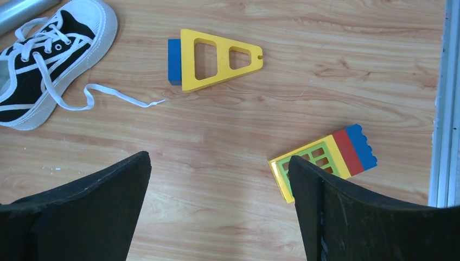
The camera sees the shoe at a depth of 12.9 inches.
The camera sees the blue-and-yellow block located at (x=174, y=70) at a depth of 13.8 inches.
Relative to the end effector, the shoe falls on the left.
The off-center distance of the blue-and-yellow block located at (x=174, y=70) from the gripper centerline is 2.9 inches to the left.
